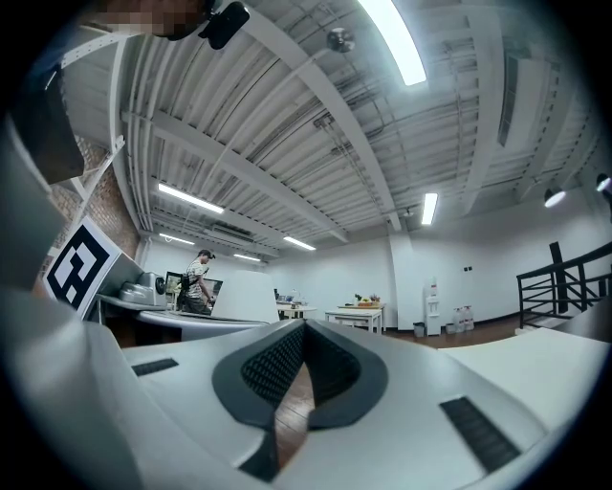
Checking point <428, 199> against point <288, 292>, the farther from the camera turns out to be point <288, 292>.
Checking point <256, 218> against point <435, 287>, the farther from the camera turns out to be point <256, 218>.
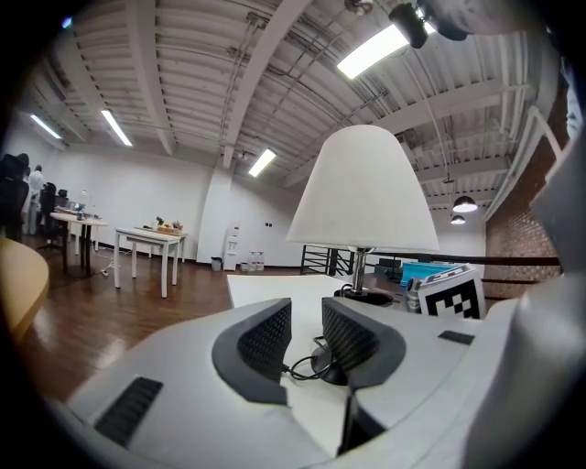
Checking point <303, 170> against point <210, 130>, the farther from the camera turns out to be point <303, 170>.
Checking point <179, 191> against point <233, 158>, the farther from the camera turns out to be point <233, 158>.
